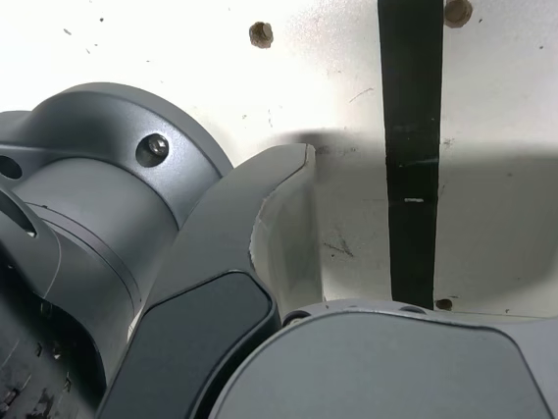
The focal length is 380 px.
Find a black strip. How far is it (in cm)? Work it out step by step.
Location: (412, 144)
Edges: (386, 142), (439, 143)
Size in pixels = sqrt((439 - 386)^2 + (143 - 142)^2) = 53 px
Real size ≈ 1.9 cm
Depth = focal length * real size / size in pixels = 380 * 1.9 / 53 = 13.6 cm
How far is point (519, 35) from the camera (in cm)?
11.8
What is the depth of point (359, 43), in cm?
12.8
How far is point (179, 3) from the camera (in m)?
0.132
